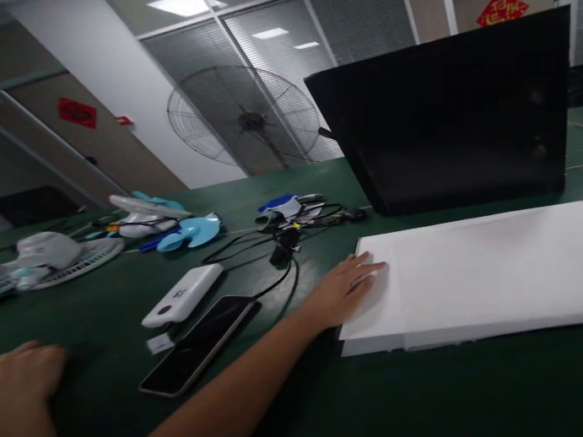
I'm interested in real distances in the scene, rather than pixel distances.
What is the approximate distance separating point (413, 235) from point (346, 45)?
3.038 meters

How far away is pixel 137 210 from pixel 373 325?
3.356 ft

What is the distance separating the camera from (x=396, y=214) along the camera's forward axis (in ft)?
1.941

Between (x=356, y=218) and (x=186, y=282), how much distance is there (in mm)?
383

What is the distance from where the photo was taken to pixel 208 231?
95.3 cm

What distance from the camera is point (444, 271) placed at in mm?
373

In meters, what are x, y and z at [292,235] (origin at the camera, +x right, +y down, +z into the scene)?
(0.008, 0.056, 0.716)

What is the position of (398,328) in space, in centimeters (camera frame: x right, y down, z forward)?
(13.5, 18.8, 34.4)

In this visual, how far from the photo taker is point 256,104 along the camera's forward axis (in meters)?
1.705

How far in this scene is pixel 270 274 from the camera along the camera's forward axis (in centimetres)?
61.9

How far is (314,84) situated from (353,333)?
515mm

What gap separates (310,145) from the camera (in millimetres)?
3366

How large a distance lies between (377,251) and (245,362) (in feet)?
0.880

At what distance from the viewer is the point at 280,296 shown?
54.6 cm

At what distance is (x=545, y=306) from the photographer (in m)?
0.253

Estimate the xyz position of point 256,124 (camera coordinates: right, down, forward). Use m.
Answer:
(-0.228, -0.820, 1.843)

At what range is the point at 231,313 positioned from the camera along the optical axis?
21.46 inches
